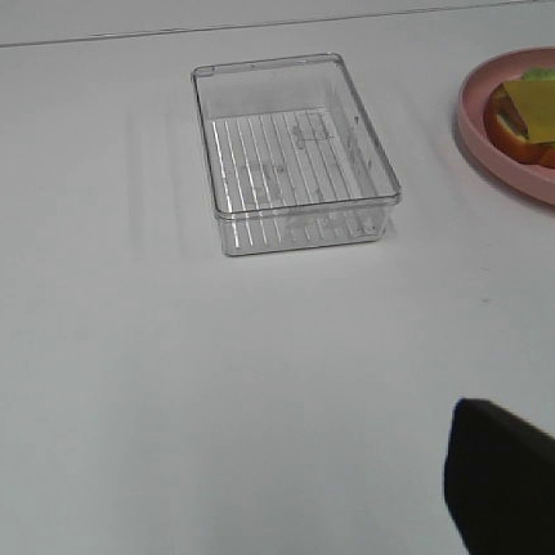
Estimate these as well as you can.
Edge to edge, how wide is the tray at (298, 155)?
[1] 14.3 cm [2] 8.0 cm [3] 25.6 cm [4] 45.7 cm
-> [1]
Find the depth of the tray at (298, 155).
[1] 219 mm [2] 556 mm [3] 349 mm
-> [2]
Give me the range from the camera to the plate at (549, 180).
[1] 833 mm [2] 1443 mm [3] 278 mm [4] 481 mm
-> [4]
